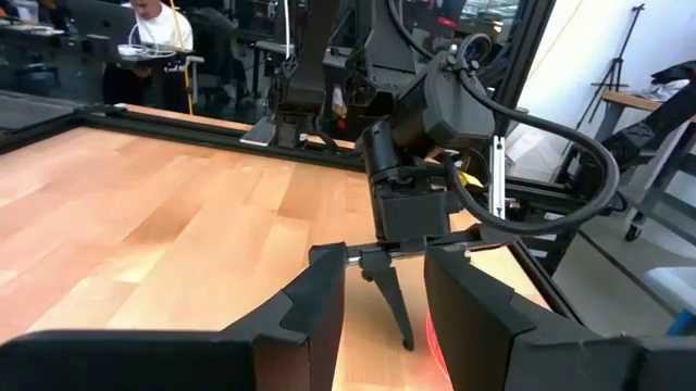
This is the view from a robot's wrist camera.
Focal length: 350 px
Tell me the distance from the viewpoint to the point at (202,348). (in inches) Approx. 1.4 inches
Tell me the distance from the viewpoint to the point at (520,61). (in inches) Approx. 22.3 inches
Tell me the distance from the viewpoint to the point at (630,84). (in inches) Approx. 111.1 inches
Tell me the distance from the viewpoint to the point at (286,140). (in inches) Approx. 25.4 inches
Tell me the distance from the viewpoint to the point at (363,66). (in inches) Approx. 12.9 inches
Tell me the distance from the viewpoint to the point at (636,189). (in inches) Approx. 96.9 inches
